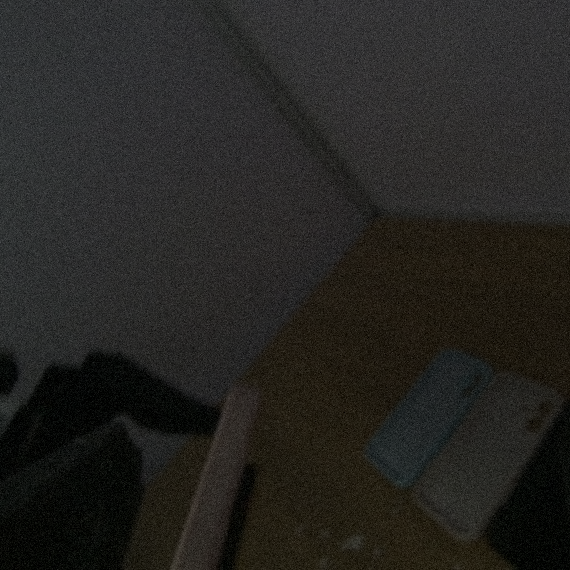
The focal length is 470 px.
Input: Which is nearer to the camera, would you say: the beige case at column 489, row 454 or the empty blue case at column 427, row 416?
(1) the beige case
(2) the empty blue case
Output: 1
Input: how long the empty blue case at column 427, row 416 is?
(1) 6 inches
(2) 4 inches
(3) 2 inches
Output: 1
